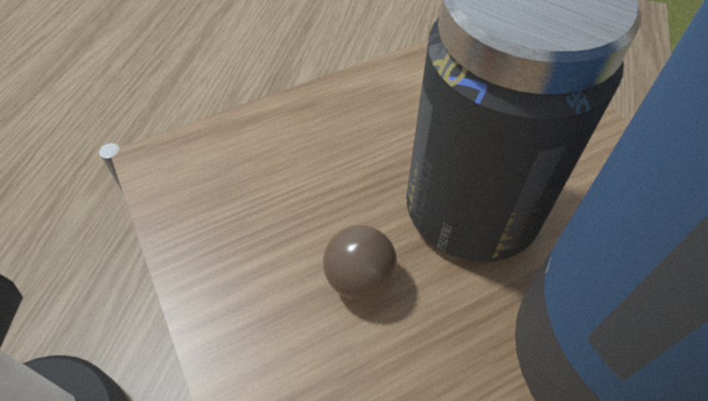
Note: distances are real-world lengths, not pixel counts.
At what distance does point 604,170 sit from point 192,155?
7.49 inches

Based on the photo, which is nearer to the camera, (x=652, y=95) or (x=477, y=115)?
(x=652, y=95)

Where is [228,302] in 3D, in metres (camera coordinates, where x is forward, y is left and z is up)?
(0.215, 0.051, -0.042)

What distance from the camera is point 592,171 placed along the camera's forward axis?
0.255 meters

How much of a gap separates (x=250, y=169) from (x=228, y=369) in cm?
9.7

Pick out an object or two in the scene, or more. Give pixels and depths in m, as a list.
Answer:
- ball [360,262]: 0.194 m

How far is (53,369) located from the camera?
374 mm

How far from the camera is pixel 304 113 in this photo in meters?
0.278

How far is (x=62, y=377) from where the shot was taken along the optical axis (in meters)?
0.371

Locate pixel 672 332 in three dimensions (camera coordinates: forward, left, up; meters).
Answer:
(0.117, -0.071, -0.029)

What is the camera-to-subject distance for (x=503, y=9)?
0.482ft

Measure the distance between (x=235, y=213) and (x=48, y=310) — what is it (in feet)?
0.965

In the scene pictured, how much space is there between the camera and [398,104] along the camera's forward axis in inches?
11.07

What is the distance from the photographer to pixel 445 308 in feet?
0.700

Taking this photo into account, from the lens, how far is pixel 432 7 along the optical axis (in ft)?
2.234

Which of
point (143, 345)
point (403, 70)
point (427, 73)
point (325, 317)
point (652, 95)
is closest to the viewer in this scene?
point (652, 95)

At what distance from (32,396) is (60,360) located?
0.270 feet

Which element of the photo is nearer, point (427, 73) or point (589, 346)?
point (589, 346)
